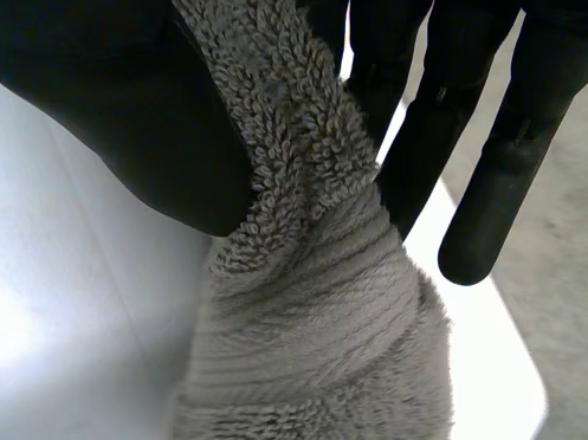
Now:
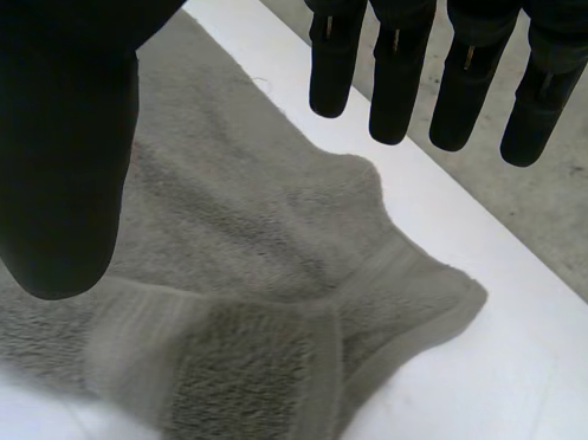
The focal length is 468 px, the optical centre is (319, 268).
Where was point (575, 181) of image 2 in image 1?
[545, 234]
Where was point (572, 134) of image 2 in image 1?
[556, 195]
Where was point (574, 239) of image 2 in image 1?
[528, 280]
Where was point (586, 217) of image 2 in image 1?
[543, 265]
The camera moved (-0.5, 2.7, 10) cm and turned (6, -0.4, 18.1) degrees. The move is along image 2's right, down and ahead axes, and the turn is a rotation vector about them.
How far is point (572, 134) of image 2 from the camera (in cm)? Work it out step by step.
Match in image 1: (556, 195)
Lens distortion: small
With the camera's turn undone = (556, 195) rotated by (-6, 0.4, -18.1) degrees = (529, 174)
Parallax in x = 529 - 572 = -43 px
Pixels from centre = 529 - 319 = 210 px
Depth = (focal length * move right - pixels from centre * move ahead) / parallax = (468 * (-0.5) - 210 * 10) / (-43) = (-234 - 2100) / (-43) = -2334 / (-43) = 54.3 cm
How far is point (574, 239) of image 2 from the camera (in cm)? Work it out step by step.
Match in image 1: (528, 280)
Lens distortion: small
With the camera's turn undone = (528, 280) rotated by (-6, 0.4, -18.1) degrees = (533, 262)
Parallax in x = 533 - 574 = -41 px
Pixels from centre = 533 - 319 = 214 px
Depth = (focal length * move right - pixels from centre * move ahead) / parallax = (468 * (-0.5) - 214 * 10) / (-41) = (-234 - 2140) / (-41) = -2374 / (-41) = 57.9 cm
